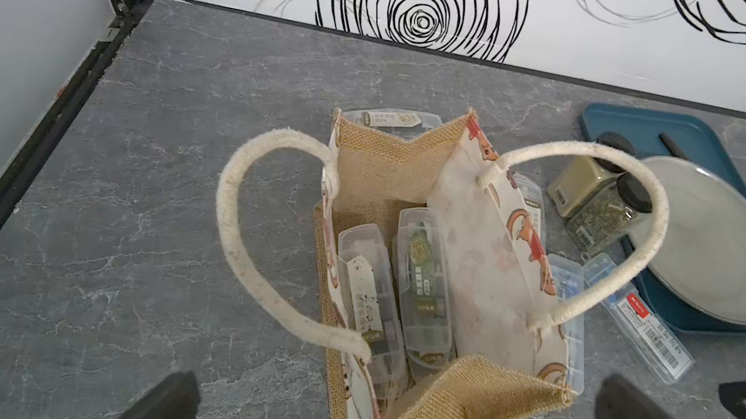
To grab the canvas bag at column 500, row 384, do I steer left or right?
(A) left
(B) right
B
How far does the TCP still need to travel forward to reach the level of the canvas bag at column 500, row 384?
(A) 95.1 cm
(B) 45.5 cm
(C) 21.8 cm
(D) 10.4 cm
D
